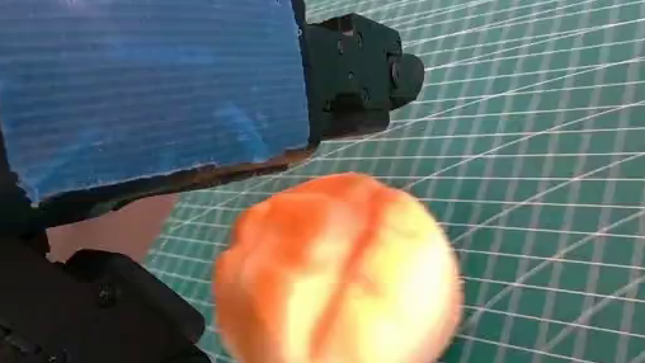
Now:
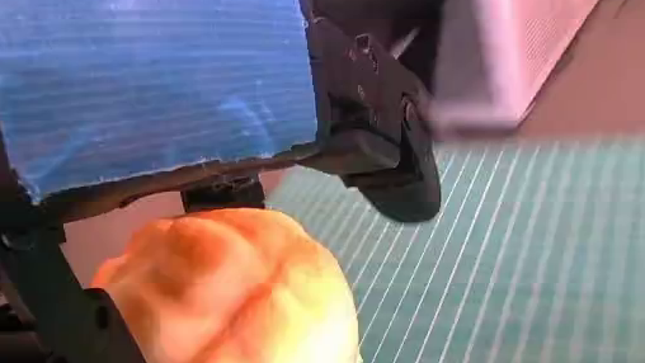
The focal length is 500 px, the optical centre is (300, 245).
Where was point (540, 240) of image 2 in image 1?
out of view
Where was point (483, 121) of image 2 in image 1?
out of view
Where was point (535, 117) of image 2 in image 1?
out of view
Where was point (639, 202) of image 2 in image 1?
out of view
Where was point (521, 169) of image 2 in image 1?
out of view
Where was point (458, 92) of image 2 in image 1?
out of view
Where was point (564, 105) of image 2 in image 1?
out of view
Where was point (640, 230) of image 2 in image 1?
out of view
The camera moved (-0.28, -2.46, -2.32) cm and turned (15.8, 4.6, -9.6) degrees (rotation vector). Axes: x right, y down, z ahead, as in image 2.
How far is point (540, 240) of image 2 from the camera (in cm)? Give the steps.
Match in image 1: out of view, so can't triangulate
Depth ≈ 24.3 cm
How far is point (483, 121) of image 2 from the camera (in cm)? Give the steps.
Match in image 1: out of view, so can't triangulate
Depth ≈ 145.6 cm
